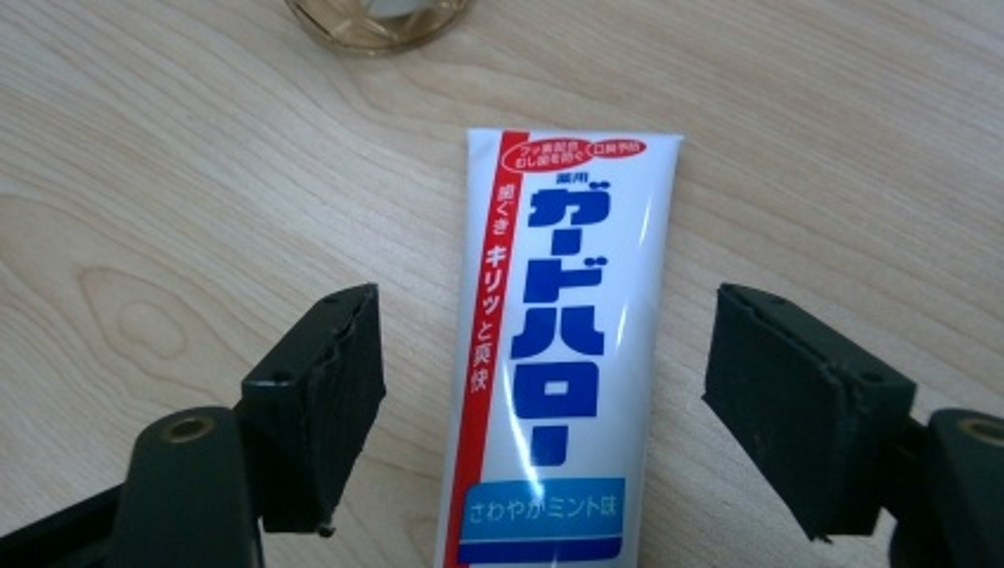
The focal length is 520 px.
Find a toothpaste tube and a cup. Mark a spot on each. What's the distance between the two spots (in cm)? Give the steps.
Toothpaste tube: pixel (569, 188), depth ≈ 12.9 cm
Cup: pixel (363, 27), depth ≈ 16.5 cm
Gap across the image ≈ 8.5 cm
Depth gap = 16.5 - 12.9 = 3.6 cm
Straight-line distance = √(gap across the image² + depth gap²) = √(8.5² + 3.6²) = 9.2 cm
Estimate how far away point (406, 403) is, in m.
0.138
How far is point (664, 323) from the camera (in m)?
0.139
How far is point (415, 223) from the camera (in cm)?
15.4
